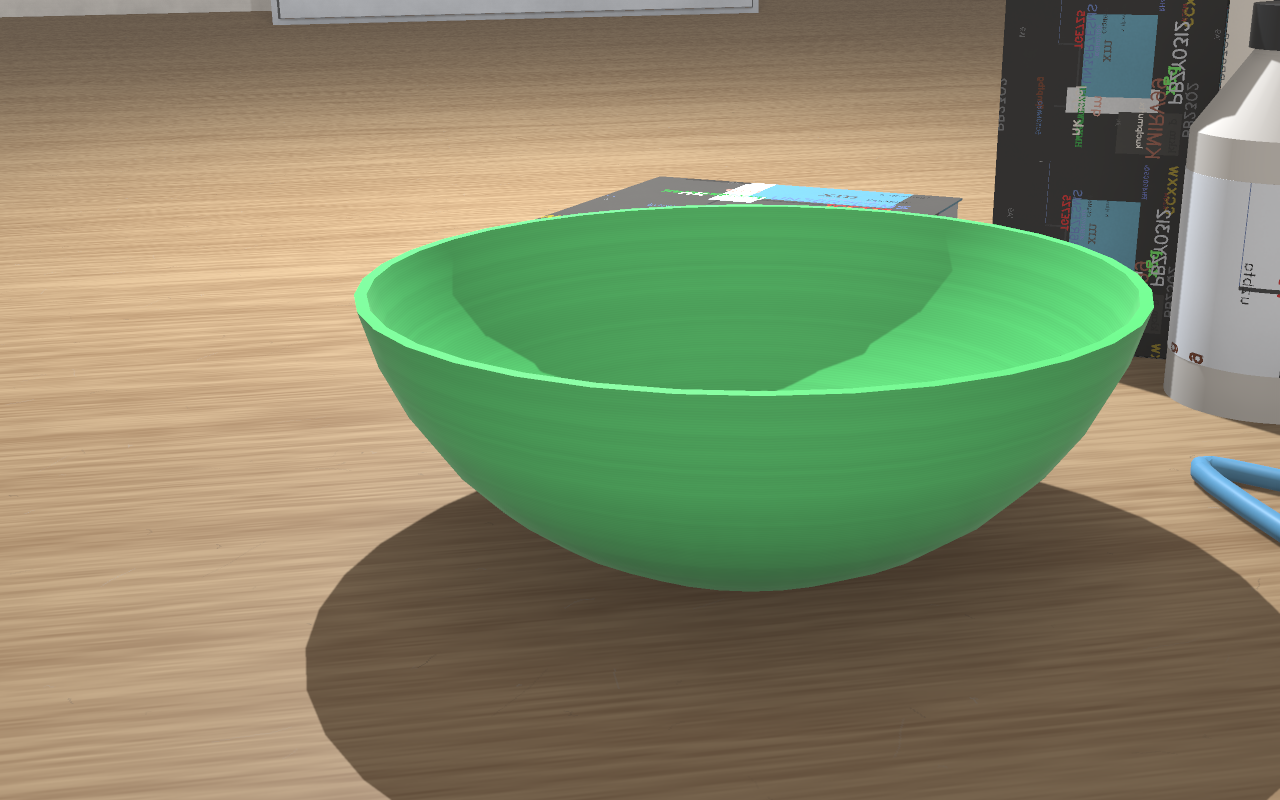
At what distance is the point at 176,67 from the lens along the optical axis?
1656mm

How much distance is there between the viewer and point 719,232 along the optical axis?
0.452 m

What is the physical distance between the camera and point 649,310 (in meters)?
0.447

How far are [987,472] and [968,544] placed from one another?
0.237 ft

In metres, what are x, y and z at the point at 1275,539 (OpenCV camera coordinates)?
(0.159, 0.035, 0.365)

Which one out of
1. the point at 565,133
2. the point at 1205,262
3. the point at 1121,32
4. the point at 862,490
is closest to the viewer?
the point at 862,490

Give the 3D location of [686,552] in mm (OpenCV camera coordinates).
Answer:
(10, 32, 308)

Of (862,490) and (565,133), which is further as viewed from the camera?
(565,133)

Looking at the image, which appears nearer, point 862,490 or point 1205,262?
point 862,490

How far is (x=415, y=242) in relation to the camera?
2.382 ft

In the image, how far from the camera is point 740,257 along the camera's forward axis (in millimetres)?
452

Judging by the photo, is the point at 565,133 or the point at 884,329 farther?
the point at 565,133

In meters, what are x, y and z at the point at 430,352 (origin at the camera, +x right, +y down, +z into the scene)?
(-0.044, -0.010, 0.303)

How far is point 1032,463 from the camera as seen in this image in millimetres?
309

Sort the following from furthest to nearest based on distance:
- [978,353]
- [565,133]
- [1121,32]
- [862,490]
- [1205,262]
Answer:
[565,133] > [1121,32] > [1205,262] > [978,353] > [862,490]

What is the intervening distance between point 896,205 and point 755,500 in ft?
1.343

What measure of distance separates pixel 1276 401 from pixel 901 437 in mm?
221

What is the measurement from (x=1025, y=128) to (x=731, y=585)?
0.256m

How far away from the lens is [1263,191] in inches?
17.01

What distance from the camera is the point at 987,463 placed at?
11.68 inches

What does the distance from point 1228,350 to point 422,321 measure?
248 mm

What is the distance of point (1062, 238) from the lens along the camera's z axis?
0.517 meters

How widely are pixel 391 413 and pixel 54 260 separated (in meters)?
0.310
